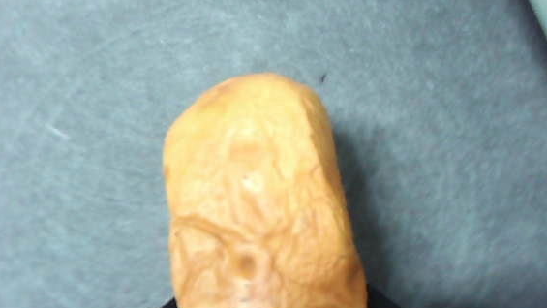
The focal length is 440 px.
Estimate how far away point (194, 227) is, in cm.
9.8
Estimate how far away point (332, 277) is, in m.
0.095
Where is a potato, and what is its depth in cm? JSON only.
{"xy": [260, 247], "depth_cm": 9.3}
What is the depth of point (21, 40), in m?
0.175
